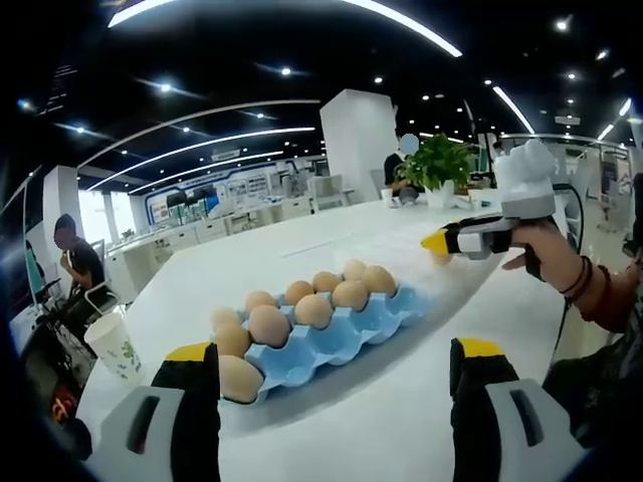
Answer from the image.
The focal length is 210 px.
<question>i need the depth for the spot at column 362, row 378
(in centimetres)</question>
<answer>Depth: 16.2 centimetres.</answer>
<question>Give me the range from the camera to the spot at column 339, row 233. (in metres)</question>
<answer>The spot at column 339, row 233 sits about 0.686 metres away.</answer>
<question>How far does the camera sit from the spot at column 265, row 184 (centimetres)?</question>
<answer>It's about 612.0 centimetres away.</answer>
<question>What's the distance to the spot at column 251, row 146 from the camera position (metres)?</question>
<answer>Its depth is about 5.391 metres.</answer>
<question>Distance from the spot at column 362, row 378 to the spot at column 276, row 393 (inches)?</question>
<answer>About 3.1 inches.</answer>
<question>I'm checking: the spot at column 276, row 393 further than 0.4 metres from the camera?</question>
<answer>No</answer>
